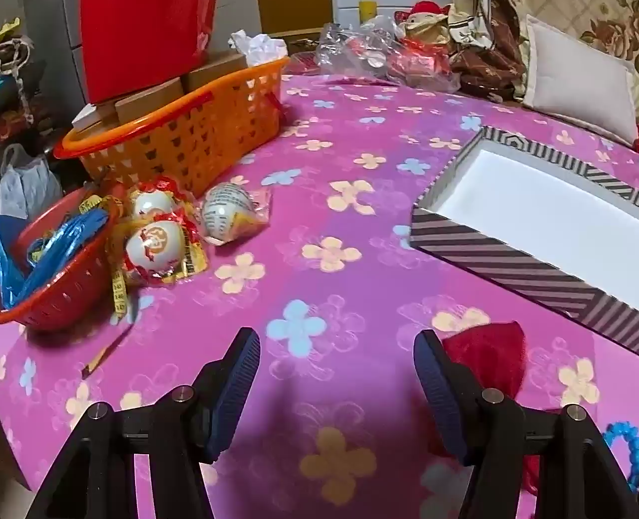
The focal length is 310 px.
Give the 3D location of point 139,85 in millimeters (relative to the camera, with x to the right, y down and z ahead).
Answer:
(-194, -183, 247)

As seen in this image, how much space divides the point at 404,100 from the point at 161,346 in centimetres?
58.0

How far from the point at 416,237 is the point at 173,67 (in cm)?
31.0

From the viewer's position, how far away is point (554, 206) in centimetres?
25.0

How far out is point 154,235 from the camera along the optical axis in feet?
0.718

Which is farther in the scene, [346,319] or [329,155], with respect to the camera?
[329,155]

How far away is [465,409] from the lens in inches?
2.67

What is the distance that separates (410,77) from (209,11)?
56.6 cm

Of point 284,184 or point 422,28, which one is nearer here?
point 284,184

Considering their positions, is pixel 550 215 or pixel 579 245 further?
pixel 550 215

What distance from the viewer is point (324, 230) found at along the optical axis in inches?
10.27

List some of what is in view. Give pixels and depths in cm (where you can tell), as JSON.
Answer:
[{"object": "red pouch", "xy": [489, 354], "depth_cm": 13.3}, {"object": "orange basket", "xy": [200, 146], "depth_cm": 30.6}, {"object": "flowered bedspread", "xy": [339, 214], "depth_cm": 27.3}, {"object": "striped box", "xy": [504, 255], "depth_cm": 17.7}, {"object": "red bowl", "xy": [60, 295]}]

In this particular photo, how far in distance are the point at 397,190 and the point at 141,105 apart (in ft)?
0.887

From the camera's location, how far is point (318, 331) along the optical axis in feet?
0.627

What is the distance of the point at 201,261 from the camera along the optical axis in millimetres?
244

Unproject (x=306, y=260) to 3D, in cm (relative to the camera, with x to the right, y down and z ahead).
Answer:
(-1.0, 0.1, 23.8)

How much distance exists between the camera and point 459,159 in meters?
0.274

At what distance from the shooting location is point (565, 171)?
0.275 meters
